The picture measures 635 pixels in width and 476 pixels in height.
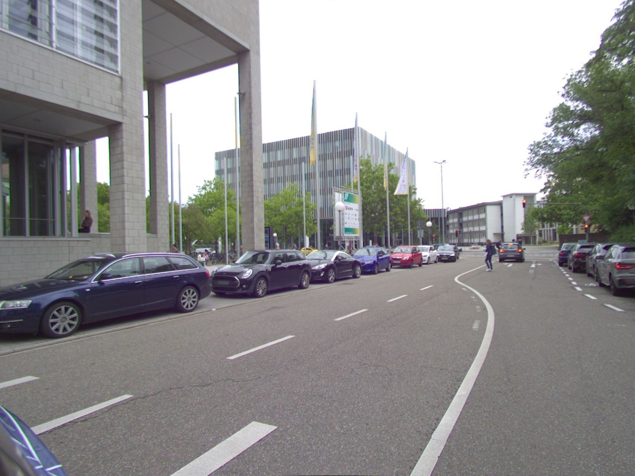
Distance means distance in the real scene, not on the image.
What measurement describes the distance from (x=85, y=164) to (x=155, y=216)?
243 inches

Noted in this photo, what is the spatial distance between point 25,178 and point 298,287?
992cm

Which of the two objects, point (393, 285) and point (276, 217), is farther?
point (276, 217)

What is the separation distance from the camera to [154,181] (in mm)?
18327

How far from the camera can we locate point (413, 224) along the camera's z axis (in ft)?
154

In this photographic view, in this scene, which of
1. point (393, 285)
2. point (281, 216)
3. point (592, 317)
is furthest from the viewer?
point (281, 216)

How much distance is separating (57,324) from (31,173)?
8.34 m

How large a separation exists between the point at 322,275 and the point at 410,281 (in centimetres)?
399

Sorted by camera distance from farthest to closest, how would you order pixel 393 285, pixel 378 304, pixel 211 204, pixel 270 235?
pixel 211 204
pixel 270 235
pixel 393 285
pixel 378 304

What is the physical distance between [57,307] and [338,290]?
934 cm

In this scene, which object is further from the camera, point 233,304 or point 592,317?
point 233,304

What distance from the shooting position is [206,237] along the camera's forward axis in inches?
1571

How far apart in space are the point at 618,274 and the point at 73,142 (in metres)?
16.1

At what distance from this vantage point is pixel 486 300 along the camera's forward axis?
10.5m

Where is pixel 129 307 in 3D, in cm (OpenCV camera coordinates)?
(-388, 140, 842)

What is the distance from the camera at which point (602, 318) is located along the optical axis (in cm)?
748

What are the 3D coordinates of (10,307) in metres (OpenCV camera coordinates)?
(-5.11, 1.12, 6.85)

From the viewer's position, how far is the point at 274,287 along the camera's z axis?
510 inches

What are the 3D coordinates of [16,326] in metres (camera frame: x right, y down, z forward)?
(-4.96, 1.43, 6.78)

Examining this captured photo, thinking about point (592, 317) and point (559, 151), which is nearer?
point (592, 317)

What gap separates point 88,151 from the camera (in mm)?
21295

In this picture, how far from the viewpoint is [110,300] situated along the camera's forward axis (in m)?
8.11

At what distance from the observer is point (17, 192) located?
44.7 ft
